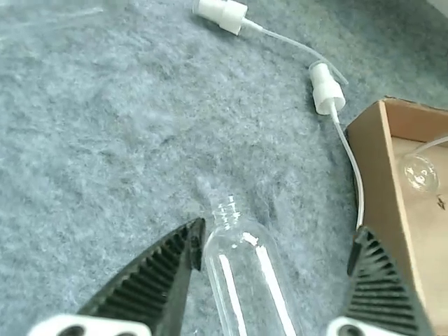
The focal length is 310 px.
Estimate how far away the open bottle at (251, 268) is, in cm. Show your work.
Real size ≈ 4.7 cm
Opposite edges: (209, 281), (278, 261)
Size in the image = √((278 − 209)² + (281 − 261)²) = 72 px
Depth = focal length × real size / size in the image = 310 × 4.7 / 72 = 20.2 cm
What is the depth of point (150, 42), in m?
0.240
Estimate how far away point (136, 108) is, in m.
0.217
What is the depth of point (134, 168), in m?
0.201
